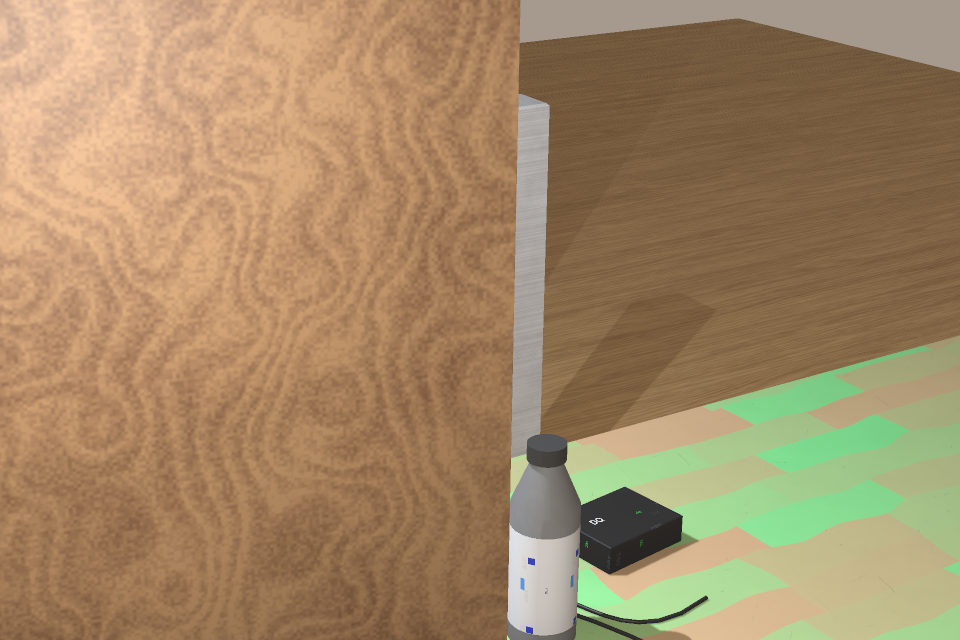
<question>If I'm looking through this camera, how far away is the box near (625, 529)?</question>
<answer>About 4.2 feet</answer>
<question>Pixel (71, 589) is it farther from camera than the bottle near (544, 546)? Return a boolean.</question>
<answer>False</answer>
<question>How far from the camera would you say pixel (756, 317) is?</question>
<answer>About 11.4 feet</answer>
<question>how far away is the box near (625, 529) from the bottle near (544, 546)</question>
<answer>About 0.6 feet</answer>
<question>Check whether the distance from the camera to pixel (50, 385) exceeds 3.1 feet. Return a boolean.</question>
<answer>False</answer>
<question>between pixel (514, 430) and pixel (590, 501) which is further from camera</question>
<answer>Pixel (514, 430)</answer>
<question>How far are pixel (590, 501) and pixel (71, 589) from each other?</question>
<answer>About 2.2 feet</answer>
<question>How far would I have to move to get from pixel (735, 34) to pixel (514, 430) in a straight line?</question>
<answer>About 14.7 feet</answer>
